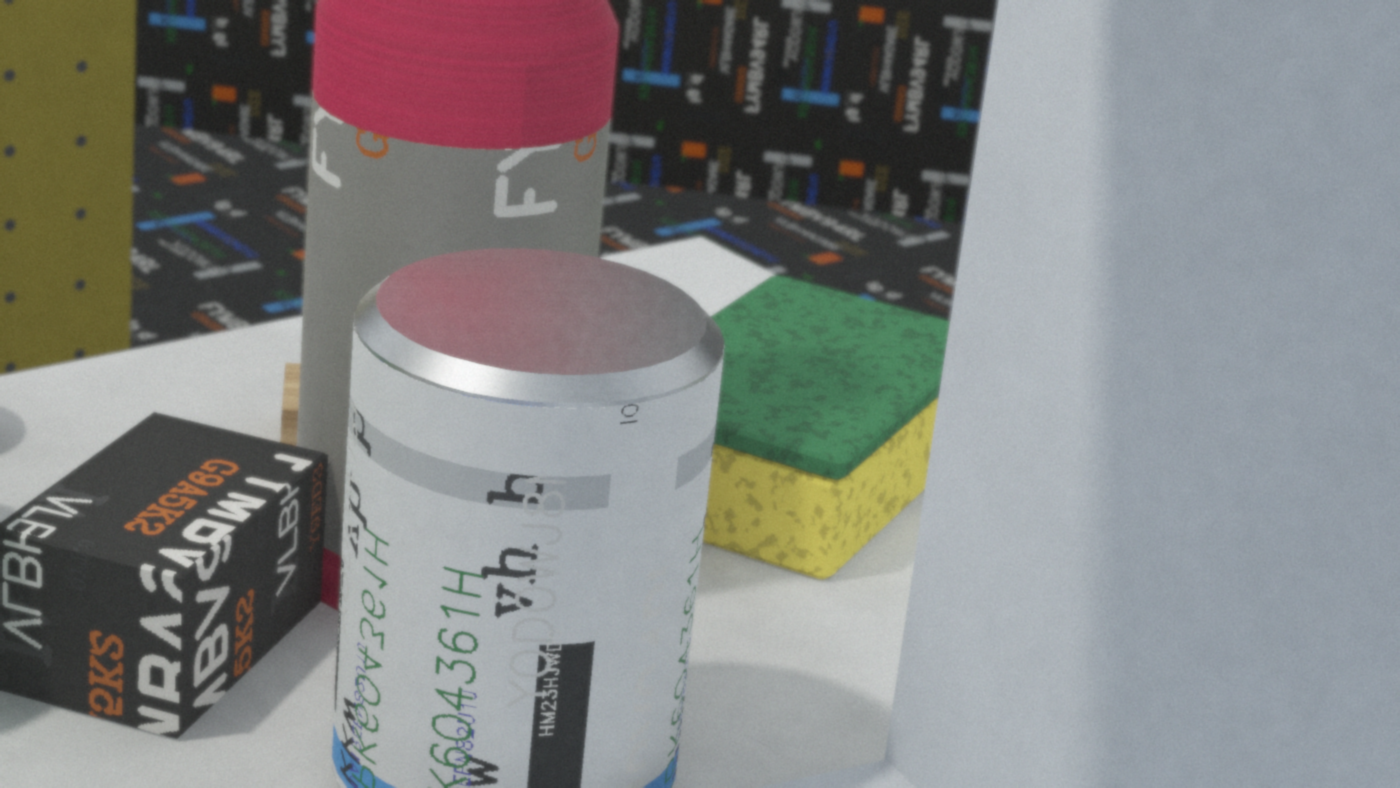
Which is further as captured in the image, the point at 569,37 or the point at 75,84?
the point at 75,84

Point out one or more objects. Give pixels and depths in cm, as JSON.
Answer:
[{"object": "box", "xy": [160, 572], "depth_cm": 55.4}, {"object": "can", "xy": [521, 523], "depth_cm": 50.2}]

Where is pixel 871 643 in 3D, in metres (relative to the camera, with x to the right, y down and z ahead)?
(0.042, 0.061, 0.641)

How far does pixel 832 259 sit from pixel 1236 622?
8.391ft

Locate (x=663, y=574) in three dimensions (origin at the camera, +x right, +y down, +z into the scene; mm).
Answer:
(-7, 36, 522)

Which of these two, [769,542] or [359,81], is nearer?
[359,81]

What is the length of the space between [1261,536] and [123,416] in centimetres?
36.8

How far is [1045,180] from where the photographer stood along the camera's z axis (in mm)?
490

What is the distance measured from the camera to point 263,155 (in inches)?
123.44

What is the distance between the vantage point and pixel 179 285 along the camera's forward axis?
2.74 m

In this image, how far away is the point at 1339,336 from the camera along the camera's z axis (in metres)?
0.43

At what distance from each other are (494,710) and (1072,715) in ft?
0.37

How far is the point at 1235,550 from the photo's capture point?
45.5cm

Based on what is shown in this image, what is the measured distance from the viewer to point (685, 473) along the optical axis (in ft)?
1.70

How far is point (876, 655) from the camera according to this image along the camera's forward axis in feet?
2.08

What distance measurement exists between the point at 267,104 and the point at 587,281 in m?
2.70

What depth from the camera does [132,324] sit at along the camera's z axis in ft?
8.64

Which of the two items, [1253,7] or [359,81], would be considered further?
[359,81]
